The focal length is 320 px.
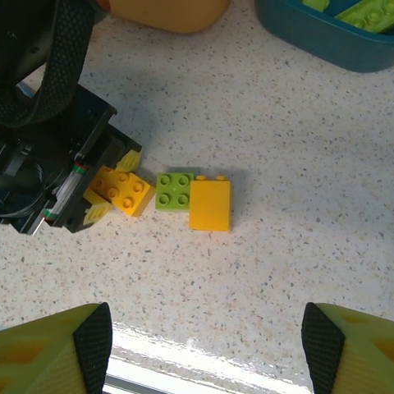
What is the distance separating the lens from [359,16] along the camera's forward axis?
0.27 meters

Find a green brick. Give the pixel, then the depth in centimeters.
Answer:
[175,191], 27.0 centimeters

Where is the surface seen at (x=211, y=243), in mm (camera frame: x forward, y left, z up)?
(278, -12, -40)

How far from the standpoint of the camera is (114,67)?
1.048ft

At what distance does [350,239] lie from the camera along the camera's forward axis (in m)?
0.26

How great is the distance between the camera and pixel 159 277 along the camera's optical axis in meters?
0.28

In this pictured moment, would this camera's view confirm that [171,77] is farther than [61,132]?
Yes

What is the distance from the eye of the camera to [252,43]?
0.978 feet

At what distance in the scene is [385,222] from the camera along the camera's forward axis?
0.840 feet

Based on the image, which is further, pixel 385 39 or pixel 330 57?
pixel 330 57

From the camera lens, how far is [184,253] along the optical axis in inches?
11.03

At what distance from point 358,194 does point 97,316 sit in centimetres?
24.3

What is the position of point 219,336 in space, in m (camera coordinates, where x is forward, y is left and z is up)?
(0.265, -0.019, -0.116)

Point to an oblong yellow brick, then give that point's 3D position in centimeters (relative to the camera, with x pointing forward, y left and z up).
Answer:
(209,204), at (25.1, -1.0, -0.6)

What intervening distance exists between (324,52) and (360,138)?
0.260 feet

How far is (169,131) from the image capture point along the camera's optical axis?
0.30m

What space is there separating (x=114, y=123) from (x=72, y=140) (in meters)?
0.12

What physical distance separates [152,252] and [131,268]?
0.076 feet

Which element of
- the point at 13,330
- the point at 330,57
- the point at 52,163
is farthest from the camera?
the point at 330,57
